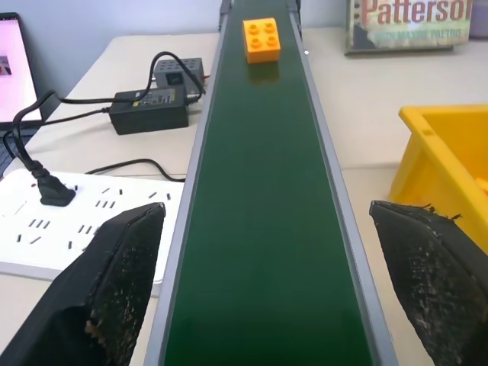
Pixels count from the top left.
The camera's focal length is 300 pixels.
**Please check if the block at (261, 37)'s width goes beyond 3 in.**
no

**distance from camera to the block at (261, 37)? In inches, please. Answer in a sentence.**
The block at (261, 37) sits about 11.7 in away.

